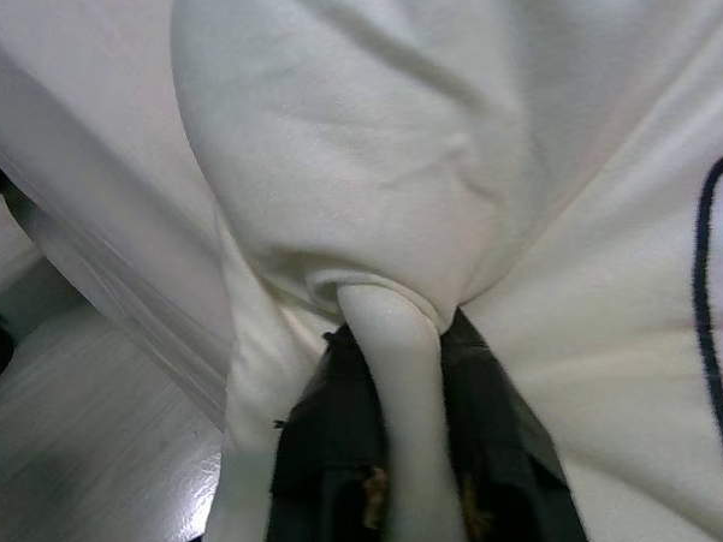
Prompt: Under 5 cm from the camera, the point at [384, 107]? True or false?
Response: false

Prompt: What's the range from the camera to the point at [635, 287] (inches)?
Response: 3.9

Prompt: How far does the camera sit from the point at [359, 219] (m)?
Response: 0.081

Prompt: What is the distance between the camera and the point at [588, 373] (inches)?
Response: 3.8

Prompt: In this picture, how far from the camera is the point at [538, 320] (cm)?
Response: 10.0

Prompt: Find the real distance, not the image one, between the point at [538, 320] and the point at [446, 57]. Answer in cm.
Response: 5.4

